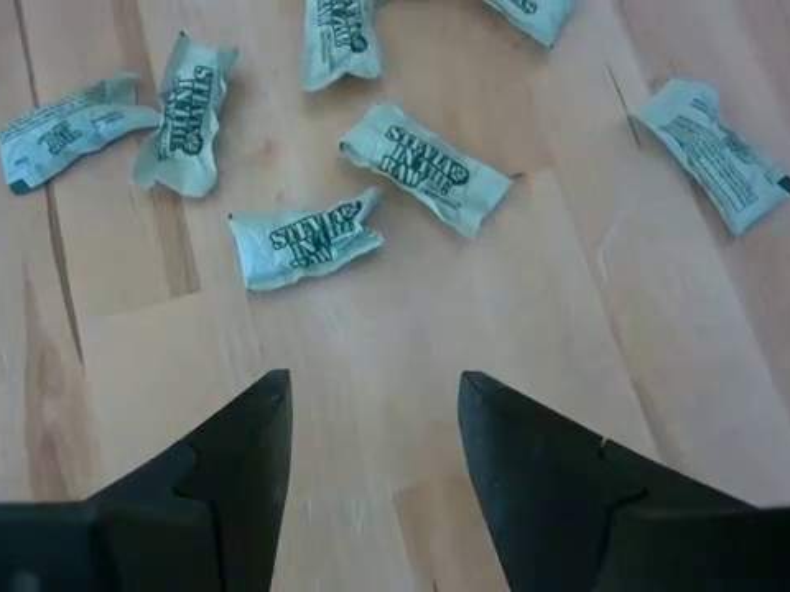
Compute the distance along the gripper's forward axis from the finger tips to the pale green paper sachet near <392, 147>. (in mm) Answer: roughly 91 mm
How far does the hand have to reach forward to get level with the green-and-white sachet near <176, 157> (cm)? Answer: roughly 9.4 cm
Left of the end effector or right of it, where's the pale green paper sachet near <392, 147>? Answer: right
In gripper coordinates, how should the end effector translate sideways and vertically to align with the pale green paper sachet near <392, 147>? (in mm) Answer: right: 11 mm, then up: 43 mm
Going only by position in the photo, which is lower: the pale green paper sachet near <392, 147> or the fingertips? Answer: the fingertips
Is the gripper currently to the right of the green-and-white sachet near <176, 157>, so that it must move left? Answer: yes
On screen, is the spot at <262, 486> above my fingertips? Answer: no
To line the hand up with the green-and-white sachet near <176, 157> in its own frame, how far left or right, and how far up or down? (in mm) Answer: left: 63 mm, then up: 39 mm
